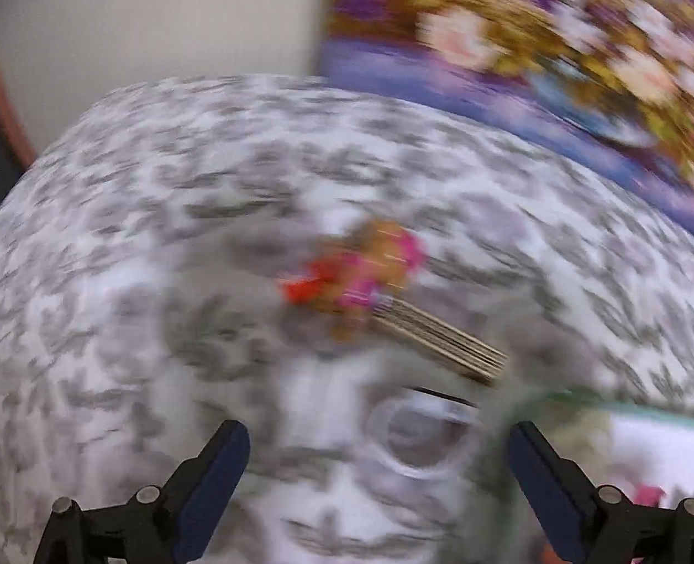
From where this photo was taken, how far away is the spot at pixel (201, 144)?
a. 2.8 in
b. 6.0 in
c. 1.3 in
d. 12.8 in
d.
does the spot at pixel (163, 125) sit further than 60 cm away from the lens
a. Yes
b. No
b.
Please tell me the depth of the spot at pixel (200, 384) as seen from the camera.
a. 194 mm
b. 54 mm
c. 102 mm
a.
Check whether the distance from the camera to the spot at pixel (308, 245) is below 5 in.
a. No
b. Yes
a.
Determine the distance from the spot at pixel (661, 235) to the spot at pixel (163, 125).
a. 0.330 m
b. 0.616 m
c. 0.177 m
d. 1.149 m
b.
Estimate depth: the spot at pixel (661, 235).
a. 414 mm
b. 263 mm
b.
